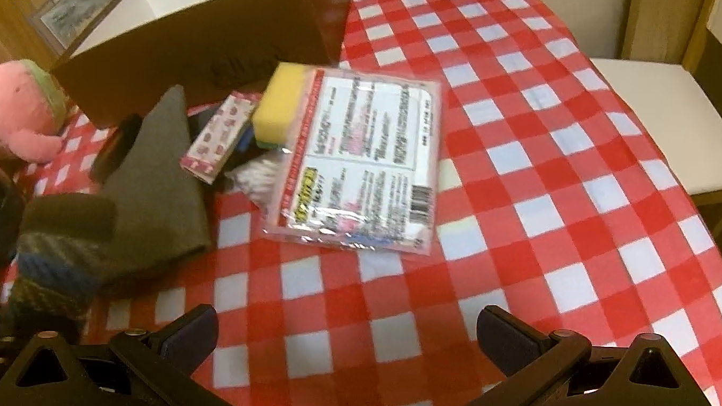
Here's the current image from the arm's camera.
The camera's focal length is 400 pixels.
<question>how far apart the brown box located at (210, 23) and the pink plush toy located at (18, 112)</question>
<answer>0.348 m</answer>
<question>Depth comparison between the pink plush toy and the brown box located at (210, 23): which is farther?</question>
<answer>The pink plush toy</answer>
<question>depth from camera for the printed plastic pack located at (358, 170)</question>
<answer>0.266 m</answer>
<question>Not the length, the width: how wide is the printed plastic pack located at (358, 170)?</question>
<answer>0.105 m</answer>
